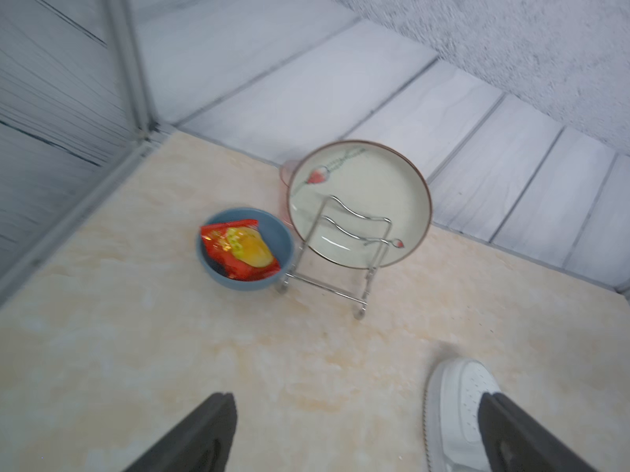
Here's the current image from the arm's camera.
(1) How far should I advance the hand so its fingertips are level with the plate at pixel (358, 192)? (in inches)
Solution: 9.0 inches
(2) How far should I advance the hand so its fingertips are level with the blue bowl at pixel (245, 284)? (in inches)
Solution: 7.7 inches
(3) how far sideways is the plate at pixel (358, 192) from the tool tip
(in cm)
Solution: right: 1.1 centimetres
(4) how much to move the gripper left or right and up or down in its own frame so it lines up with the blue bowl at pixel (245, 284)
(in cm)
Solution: left: 12.2 centimetres; down: 8.5 centimetres
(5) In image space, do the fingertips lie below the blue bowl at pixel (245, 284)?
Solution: yes
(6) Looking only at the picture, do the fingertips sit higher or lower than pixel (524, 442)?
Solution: higher
